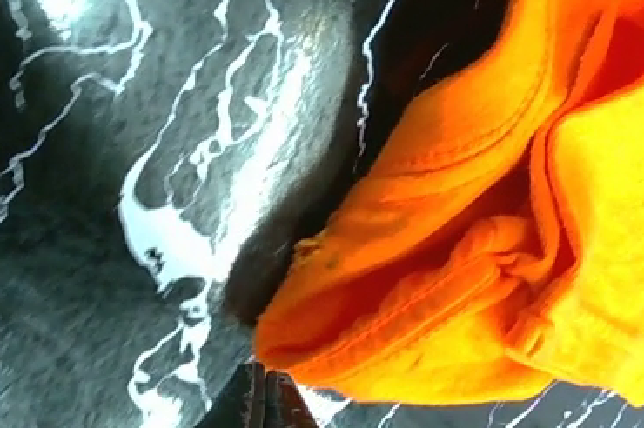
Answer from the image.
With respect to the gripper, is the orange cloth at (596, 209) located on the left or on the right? Right.
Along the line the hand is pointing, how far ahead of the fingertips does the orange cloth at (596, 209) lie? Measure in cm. 5.1 centimeters.
